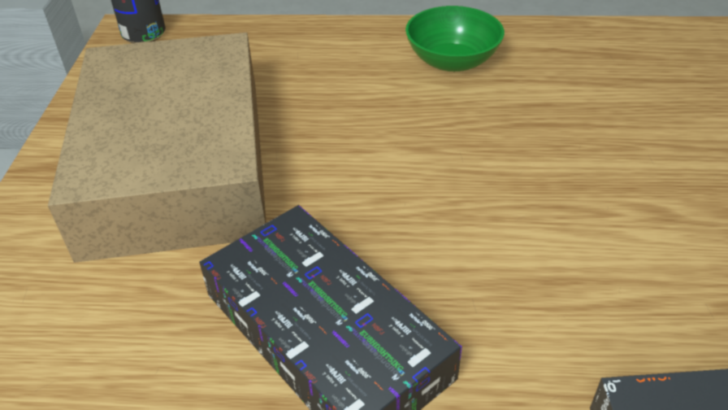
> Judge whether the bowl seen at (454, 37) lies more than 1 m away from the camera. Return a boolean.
False
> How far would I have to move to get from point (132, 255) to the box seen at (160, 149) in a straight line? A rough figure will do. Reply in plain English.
Close to 0.09 m.
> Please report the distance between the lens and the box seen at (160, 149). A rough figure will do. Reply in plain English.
0.59 m or so.
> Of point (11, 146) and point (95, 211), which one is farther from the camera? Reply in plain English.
Point (11, 146), by depth.
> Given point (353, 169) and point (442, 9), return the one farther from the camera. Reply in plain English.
Point (442, 9) is more distant.
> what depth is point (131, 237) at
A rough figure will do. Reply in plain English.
It's about 0.58 m away.
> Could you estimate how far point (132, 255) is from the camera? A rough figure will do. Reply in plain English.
It's about 0.59 m away.
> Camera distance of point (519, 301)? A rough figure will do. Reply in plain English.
Roughly 0.55 m.
